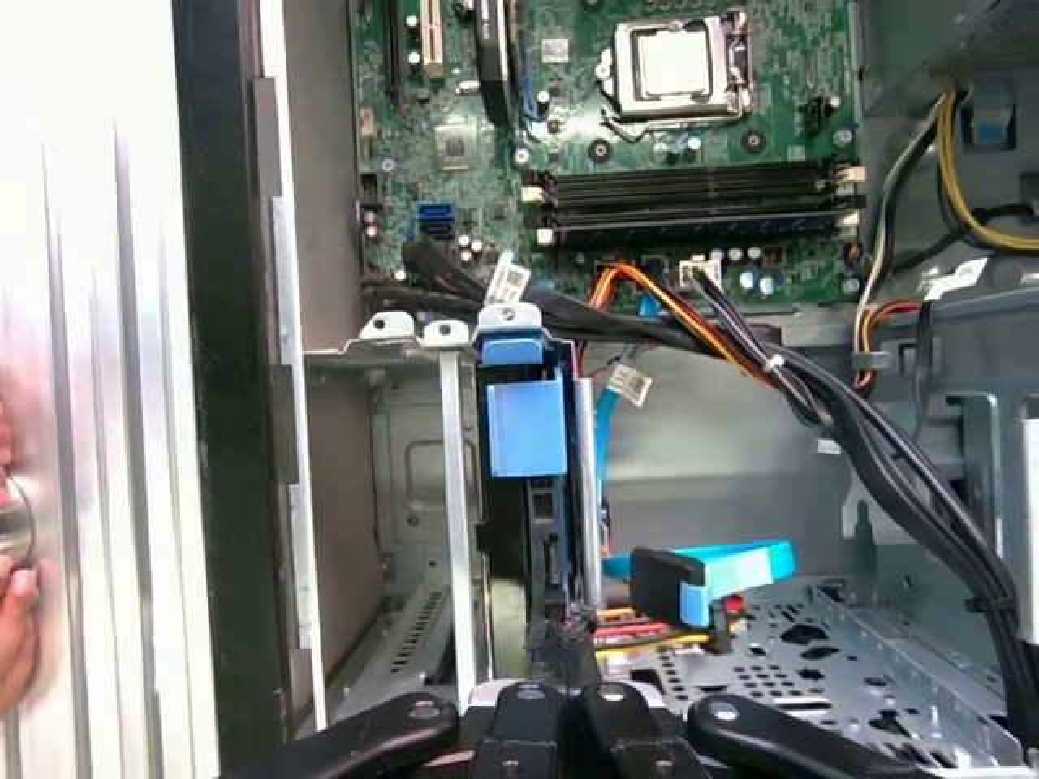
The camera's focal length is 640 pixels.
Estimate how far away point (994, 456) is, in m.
0.226
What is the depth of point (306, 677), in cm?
17.2
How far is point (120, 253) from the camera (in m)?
0.343
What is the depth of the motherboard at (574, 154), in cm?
31.3
